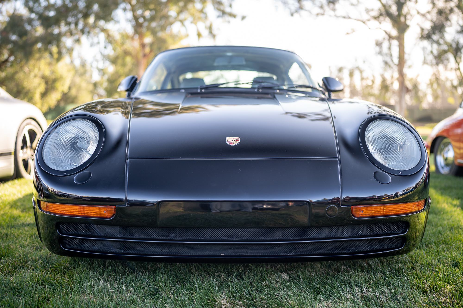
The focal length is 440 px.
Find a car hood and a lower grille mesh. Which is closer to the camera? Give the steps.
Car hood: pixel (230, 120), depth ~ 207.6 cm
Lower grille mesh: pixel (233, 233), depth ~ 177.8 cm
Compare the depths: 177.8 < 207.6
Closer: lower grille mesh
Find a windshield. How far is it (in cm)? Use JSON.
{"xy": [225, 68], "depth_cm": 311.2}
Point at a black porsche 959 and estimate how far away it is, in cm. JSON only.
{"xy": [229, 168], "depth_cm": 182.2}
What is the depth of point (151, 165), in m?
1.840
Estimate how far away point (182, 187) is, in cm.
176.8
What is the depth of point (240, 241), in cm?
177.1
